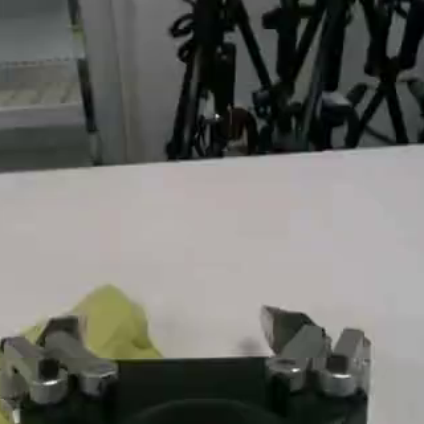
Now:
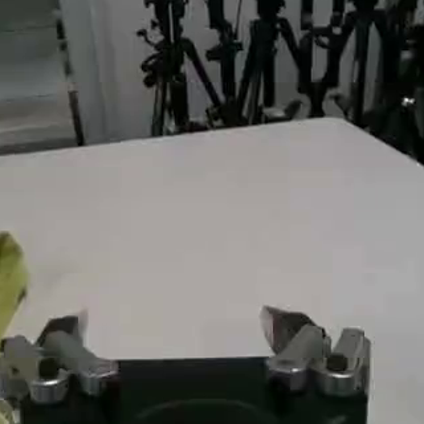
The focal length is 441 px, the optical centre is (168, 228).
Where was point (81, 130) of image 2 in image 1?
[92, 114]
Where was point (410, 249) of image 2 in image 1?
out of view
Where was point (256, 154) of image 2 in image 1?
[400, 214]
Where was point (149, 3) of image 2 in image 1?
out of view
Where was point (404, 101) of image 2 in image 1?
out of view
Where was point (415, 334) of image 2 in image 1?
out of view
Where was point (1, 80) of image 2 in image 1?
out of view
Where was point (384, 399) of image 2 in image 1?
out of view
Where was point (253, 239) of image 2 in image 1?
out of view
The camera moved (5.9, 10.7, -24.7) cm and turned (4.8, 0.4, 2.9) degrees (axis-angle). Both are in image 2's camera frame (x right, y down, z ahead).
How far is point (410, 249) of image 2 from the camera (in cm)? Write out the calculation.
Same point in image 1: out of view, so can't triangulate
Estimated depth ~ 35.2 cm
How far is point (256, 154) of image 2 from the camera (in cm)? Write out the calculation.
Same point in image 1: (400, 214)
Lens distortion: small
With the camera's turn undone = (400, 214) rotated by (-4.8, -0.4, -2.9) degrees = (396, 239)
Disparity in x = 396 - 256 = 140 px
Pixels from centre = 396 - 168 = 228 px
Depth = (focal length * move right - pixels from centre * move ahead) / disparity = (441 * 5.9 - 228 * (-24.7)) / 140 = (2601.9 - (-5631.6)) / 140 = 8233.5 / 140 = 58.8 cm
